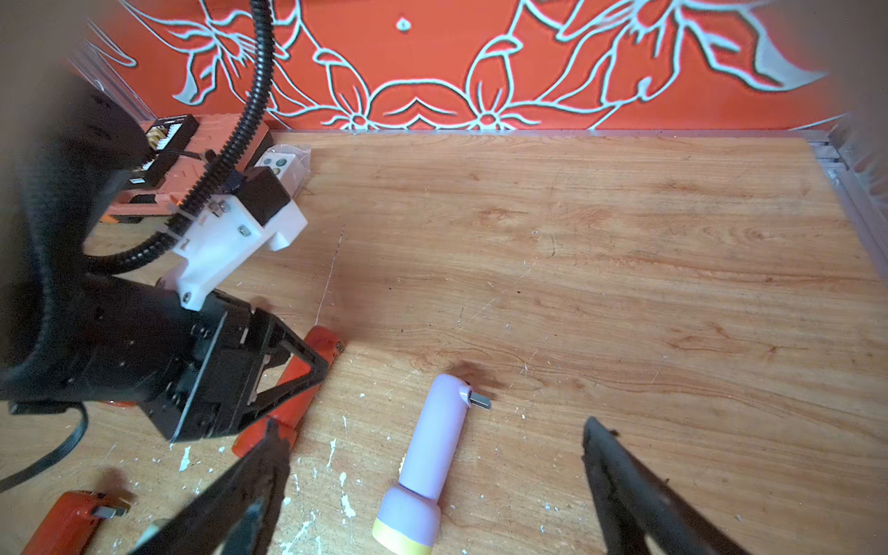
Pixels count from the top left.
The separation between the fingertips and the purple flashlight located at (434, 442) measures 17.4 centimeters.
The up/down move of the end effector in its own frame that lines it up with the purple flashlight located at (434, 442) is 14.0 centimeters down.
